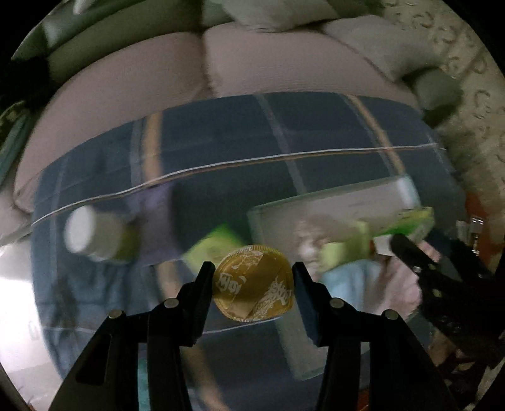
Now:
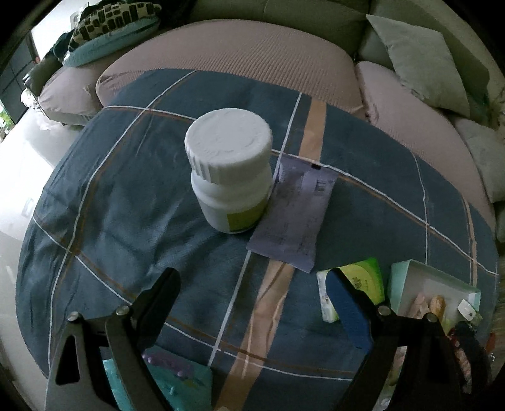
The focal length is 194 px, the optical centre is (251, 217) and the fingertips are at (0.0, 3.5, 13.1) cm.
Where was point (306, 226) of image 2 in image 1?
[162, 231]
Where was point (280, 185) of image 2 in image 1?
[138, 215]
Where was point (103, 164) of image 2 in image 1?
[54, 265]
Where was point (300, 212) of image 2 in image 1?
[155, 224]
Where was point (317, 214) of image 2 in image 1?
[164, 220]
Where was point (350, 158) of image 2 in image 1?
[188, 151]
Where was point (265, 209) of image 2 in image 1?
[137, 236]
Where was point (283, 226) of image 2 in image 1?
[152, 239]
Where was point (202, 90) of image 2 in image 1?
[75, 171]
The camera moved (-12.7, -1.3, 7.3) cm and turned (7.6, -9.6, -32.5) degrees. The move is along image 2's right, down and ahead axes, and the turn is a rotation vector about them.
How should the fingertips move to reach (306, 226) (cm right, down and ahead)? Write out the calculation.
In image 1: (162, 231)
Lens distortion: too large to triangulate
Depth by eye ≈ 17.2 cm
Right of the camera = (x - centre x) * depth / focal length = (306 - 251) * 17.2 / 194 = 4.9 cm
Down from the camera = (y - centre y) * depth / focal length = (226 - 217) * 17.2 / 194 = 0.8 cm
From the fingertips = (right, down, depth) - fingertips = (4.9, 0.8, 17.2) - (0.0, 3.5, 13.1) = (4.9, -2.7, 4.1) cm
Would closing now pinch that exact spot? no
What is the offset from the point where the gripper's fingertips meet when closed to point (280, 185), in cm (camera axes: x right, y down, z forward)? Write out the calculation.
In image 1: (138, 215)
Lens distortion: too large to triangulate
Depth by eye ≈ 18.4 cm
Right of the camera = (x - centre x) * depth / focal length = (280 - 251) * 18.4 / 194 = 2.8 cm
Down from the camera = (y - centre y) * depth / focal length = (185 - 217) * 18.4 / 194 = -3.0 cm
From the fingertips = (right, down, depth) - fingertips = (2.8, -3.0, 18.4) - (0.0, 3.5, 13.1) = (2.8, -6.5, 5.3) cm
Would closing now pinch that exact spot? no
